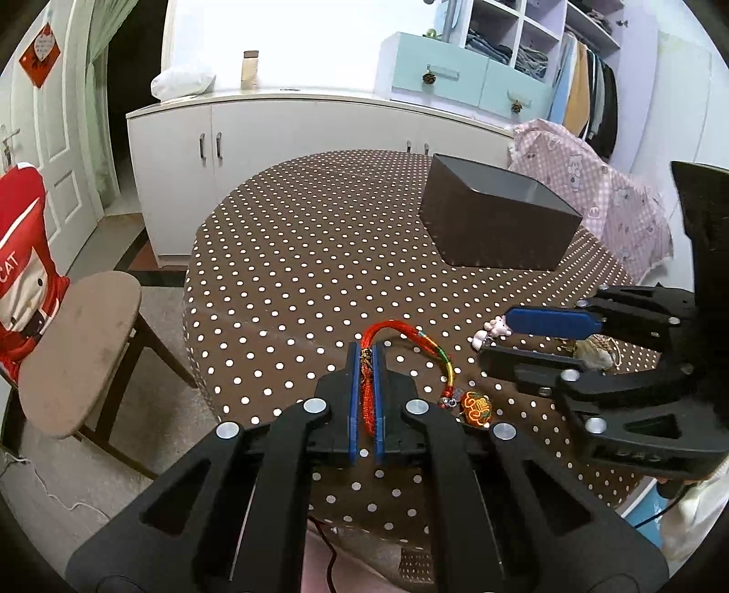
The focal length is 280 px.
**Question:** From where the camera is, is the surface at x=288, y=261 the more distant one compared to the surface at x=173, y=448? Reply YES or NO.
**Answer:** NO

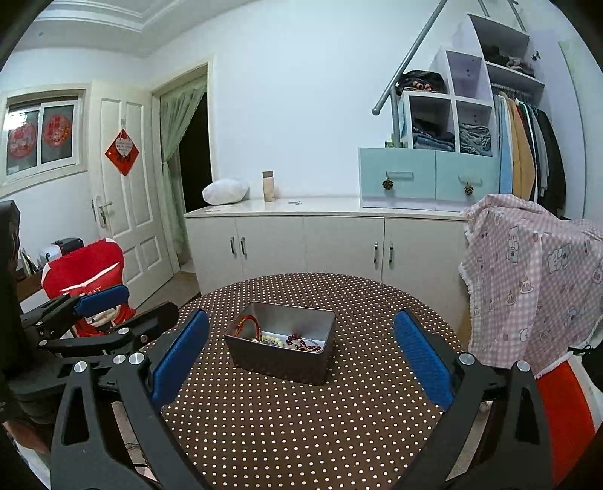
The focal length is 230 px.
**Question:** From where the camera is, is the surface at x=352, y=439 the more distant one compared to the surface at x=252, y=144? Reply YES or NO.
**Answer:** NO

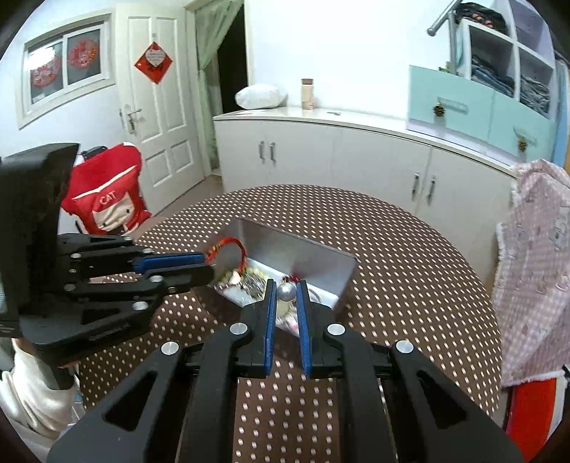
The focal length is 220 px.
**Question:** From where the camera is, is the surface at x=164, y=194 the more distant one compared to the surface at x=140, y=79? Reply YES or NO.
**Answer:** YES

